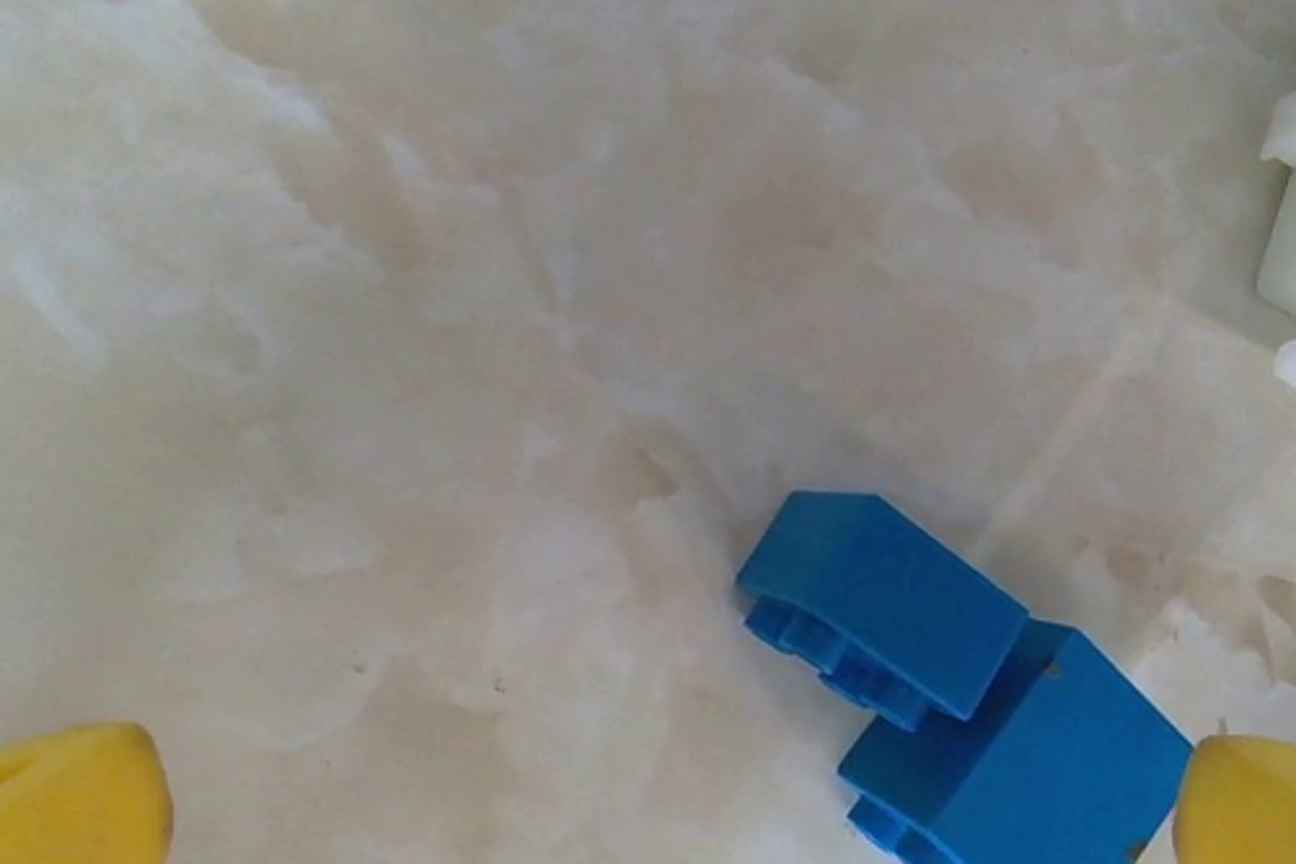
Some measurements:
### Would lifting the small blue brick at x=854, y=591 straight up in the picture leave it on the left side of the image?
no

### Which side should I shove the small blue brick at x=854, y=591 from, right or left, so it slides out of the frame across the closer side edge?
left

